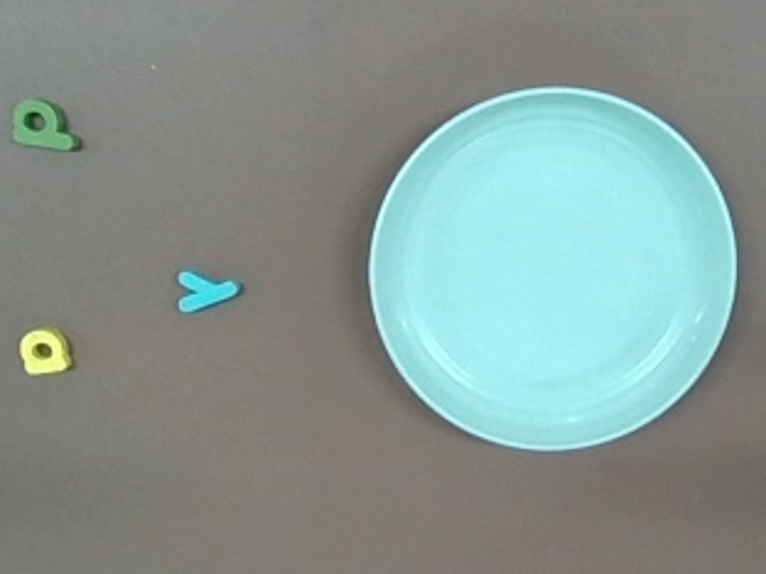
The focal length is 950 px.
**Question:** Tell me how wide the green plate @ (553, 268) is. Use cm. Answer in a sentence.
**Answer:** Width-wise, the green plate @ (553, 268) comes in at 19.9 cm.

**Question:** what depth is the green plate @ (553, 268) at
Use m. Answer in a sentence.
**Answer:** The green plate @ (553, 268) appears at a camera distance of 0.534 m.

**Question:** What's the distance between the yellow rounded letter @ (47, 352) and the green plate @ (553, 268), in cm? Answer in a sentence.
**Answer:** The segment joining the yellow rounded letter @ (47, 352) and the green plate @ (553, 268) has a length of 29.6 cm.

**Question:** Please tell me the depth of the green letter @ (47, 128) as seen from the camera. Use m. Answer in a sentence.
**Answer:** The green letter @ (47, 128) has a depth from the camera of 0.510 m.

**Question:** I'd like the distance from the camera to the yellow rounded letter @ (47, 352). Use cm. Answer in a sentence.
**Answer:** Along the camera's viewing axis, the yellow rounded letter @ (47, 352) is 54.9 cm out.

